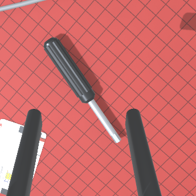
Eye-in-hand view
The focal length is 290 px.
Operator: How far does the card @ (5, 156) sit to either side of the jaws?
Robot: 8.7 cm to the left
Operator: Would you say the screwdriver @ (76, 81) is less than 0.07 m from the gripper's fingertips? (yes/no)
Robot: No
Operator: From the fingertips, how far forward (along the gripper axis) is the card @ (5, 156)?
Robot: ~11.2 cm
